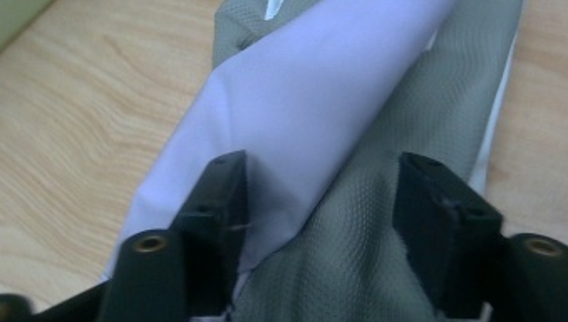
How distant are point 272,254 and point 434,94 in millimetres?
62

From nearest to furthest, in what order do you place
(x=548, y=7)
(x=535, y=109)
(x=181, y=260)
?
(x=181, y=260), (x=535, y=109), (x=548, y=7)

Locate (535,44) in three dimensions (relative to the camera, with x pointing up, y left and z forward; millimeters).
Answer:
(46, -100, 144)

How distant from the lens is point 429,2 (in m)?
0.089

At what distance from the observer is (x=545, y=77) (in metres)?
0.136

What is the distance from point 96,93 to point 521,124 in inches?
6.98

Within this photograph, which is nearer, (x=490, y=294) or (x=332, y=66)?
(x=490, y=294)

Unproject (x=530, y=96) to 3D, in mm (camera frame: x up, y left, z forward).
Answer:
(24, -91, 133)

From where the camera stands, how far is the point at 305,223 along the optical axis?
3.34 inches

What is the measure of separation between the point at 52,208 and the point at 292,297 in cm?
11.4

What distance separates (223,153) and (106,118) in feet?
0.310

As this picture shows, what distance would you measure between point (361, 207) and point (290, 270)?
0.021 m

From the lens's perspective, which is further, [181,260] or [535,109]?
[535,109]

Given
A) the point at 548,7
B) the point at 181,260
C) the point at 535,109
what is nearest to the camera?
the point at 181,260

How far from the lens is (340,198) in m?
0.085

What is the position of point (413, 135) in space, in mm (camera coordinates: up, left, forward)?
(7, -34, 97)

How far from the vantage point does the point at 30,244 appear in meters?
0.136

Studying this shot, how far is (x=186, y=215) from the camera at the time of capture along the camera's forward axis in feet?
0.215

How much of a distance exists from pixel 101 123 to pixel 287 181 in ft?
0.365

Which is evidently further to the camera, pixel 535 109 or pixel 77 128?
pixel 77 128

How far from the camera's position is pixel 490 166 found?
0.401 ft

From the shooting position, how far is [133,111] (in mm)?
160

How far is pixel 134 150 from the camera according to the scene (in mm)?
150
